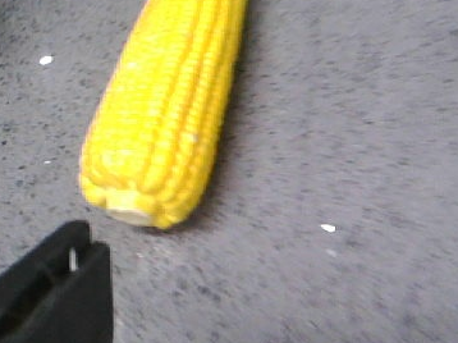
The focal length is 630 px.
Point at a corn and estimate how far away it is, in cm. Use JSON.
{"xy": [150, 145], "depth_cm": 23.9}
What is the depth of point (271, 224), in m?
0.270
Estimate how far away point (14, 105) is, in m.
0.302
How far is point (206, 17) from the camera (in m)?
0.283
